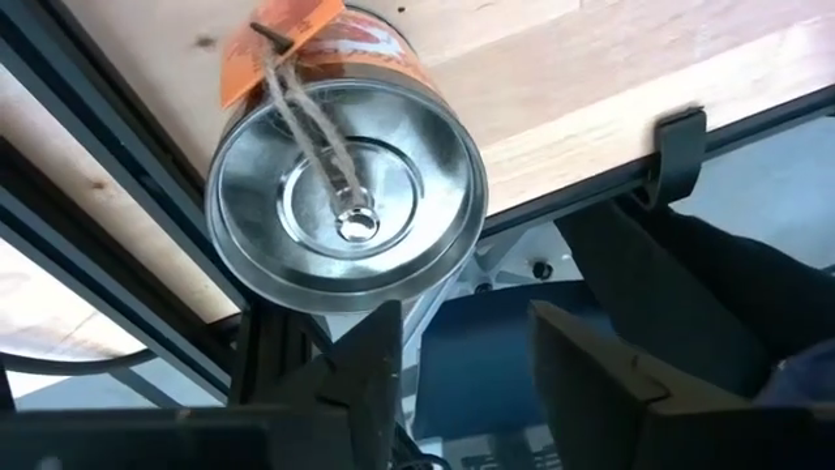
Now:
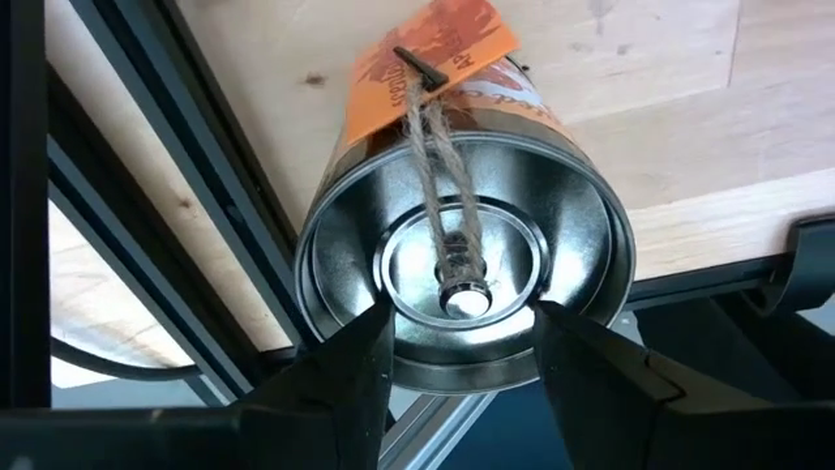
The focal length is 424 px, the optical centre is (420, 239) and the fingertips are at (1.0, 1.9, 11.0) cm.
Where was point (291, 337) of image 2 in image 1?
[236, 301]
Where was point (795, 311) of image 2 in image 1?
[668, 203]
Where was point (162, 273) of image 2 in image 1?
[93, 261]
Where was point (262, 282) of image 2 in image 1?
[196, 252]
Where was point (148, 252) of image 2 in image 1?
[72, 241]
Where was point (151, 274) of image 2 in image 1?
[83, 264]
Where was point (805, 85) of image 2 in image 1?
[641, 1]
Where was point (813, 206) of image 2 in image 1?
[669, 107]
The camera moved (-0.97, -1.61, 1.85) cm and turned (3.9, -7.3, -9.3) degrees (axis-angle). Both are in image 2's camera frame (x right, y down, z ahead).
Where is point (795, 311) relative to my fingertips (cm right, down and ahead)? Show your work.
Match in image 1: (668, 203)
Lens distortion: small
Without the rotation = (668, 203) rotated by (-3.9, 7.3, 9.3) degrees = (747, 279)
Disparity in x = 747 - 795 = -48 px
Pixels from centre = 747 - 420 = 327 px
Depth = (focal length * move right - pixels from centre * move ahead) / disparity = (424 * (-0.97) - 327 * 1.85) / (-48) = (-411.28 - 604.95) / (-48) = -1016.23 / (-48) = 21.2 cm
Right of the camera ≈ 19.0 cm
Down from the camera ≈ 3.6 cm
Offset = (right, down, depth) - fingertips = (19.0, 3.6, 21.2) - (1.0, 1.9, 11.0) = (18.0, 1.7, 10.2) cm
Would the fingertips close on that exact spot? no
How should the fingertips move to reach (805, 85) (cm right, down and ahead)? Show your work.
Match in image 1: (641, 1)
Lens distortion: small
Without the rotation = (641, 1) rotated by (-3.9, 7.3, 9.3) degrees = (742, 64)
Disparity in x = 742 - 805 = -63 px
Pixels from centre = 742 - 420 = 322 px
Depth = (focal length * move right - pixels from centre * move ahead) / disparity = (424 * (-0.97) - 322 * 1.85) / (-63) = (-411.28 - 595.7) / (-63) = -1006.98 / (-63) = 16.0 cm
Right of the camera ≈ 14.7 cm
Down from the camera ≈ -5.9 cm
Offset = (right, down, depth) - fingertips = (14.7, -5.9, 16.0) - (1.0, 1.9, 11.0) = (13.7, -7.8, 5.0) cm
Would the fingertips close on that exact spot? no
